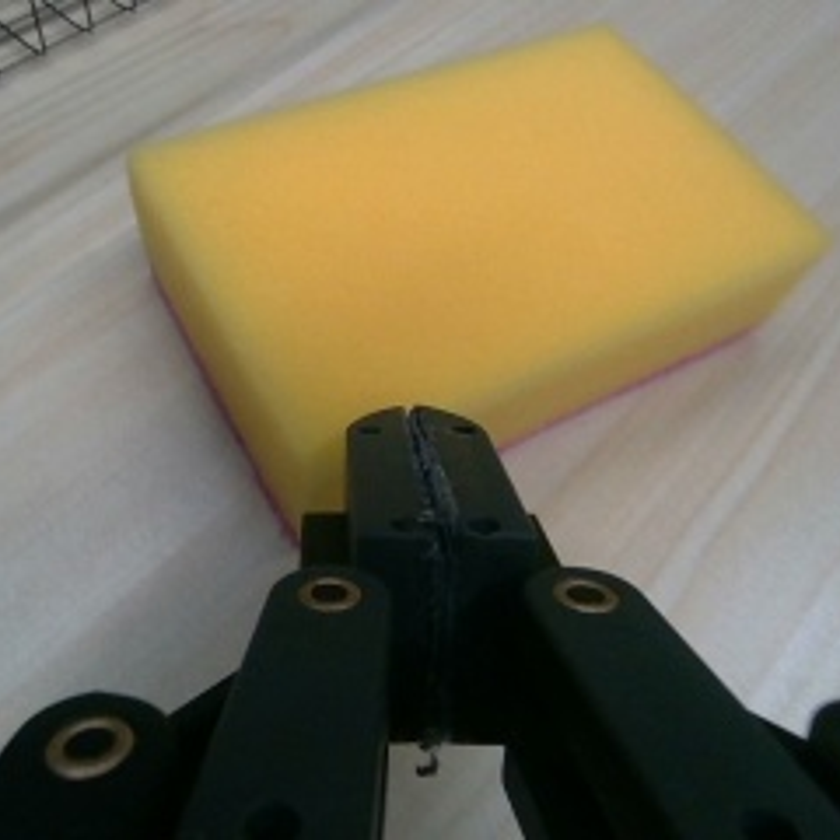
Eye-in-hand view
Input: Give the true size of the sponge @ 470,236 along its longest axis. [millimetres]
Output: 115 millimetres
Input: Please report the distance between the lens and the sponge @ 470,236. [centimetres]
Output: 13.7 centimetres
